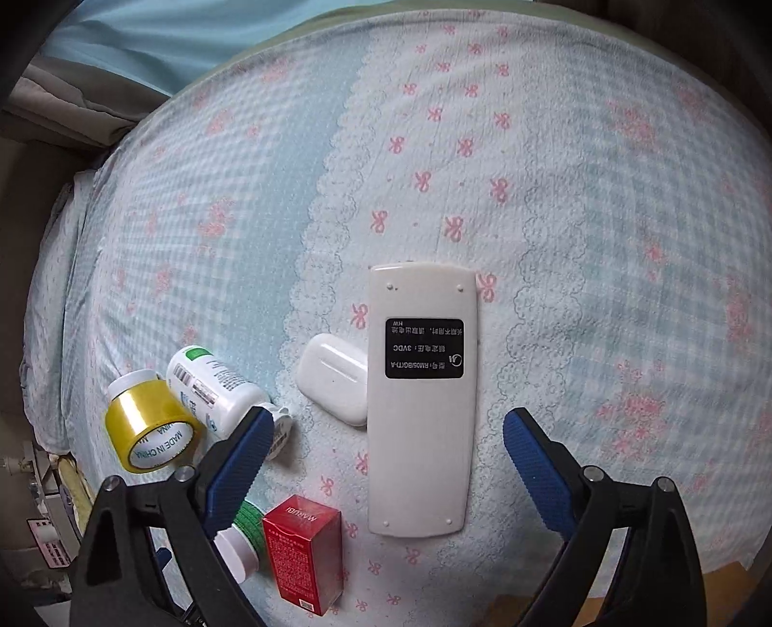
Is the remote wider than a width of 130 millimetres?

No.

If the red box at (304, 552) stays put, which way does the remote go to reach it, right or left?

Left.

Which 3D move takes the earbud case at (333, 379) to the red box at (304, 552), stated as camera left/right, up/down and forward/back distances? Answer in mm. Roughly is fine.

23 millimetres left, then 117 millimetres down, then 21 millimetres back.

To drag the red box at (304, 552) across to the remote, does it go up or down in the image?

Up.

